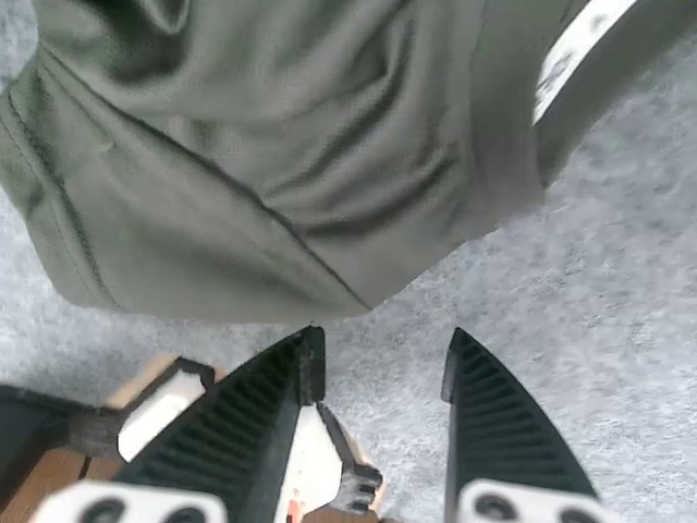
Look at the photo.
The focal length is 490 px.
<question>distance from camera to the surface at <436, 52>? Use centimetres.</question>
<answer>14.9 cm or so.</answer>
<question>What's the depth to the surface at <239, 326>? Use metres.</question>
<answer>Maybe 0.211 m.</answer>
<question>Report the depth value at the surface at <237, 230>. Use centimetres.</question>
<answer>I'd say 18.7 cm.</answer>
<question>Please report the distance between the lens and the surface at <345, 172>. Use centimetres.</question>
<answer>That's 17.1 cm.</answer>
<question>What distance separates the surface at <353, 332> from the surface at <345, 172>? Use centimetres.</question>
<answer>About 7.2 cm, straight-line.</answer>
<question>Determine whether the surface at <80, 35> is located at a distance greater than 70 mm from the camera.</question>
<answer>Yes.</answer>
